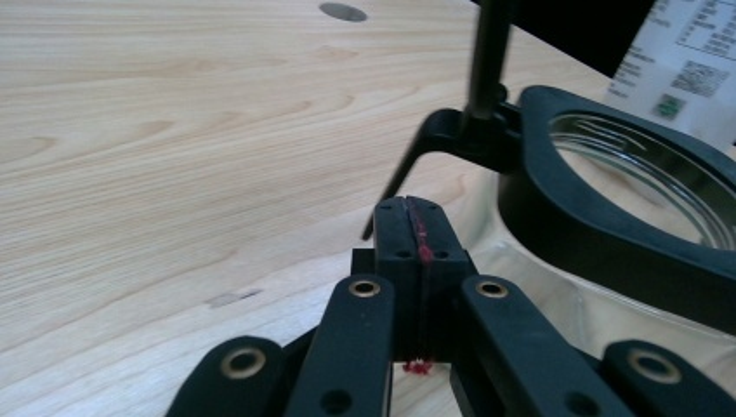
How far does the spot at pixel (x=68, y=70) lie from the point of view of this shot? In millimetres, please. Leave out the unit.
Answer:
210
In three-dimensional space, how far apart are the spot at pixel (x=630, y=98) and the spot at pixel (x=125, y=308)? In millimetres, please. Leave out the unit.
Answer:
284
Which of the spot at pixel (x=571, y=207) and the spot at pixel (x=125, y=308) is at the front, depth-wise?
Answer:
spot at pixel (x=571, y=207)
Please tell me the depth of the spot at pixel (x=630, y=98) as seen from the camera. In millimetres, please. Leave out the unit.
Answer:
231
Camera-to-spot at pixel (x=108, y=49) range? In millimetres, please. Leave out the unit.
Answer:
234
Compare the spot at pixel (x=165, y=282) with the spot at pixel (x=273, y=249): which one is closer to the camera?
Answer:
spot at pixel (x=165, y=282)
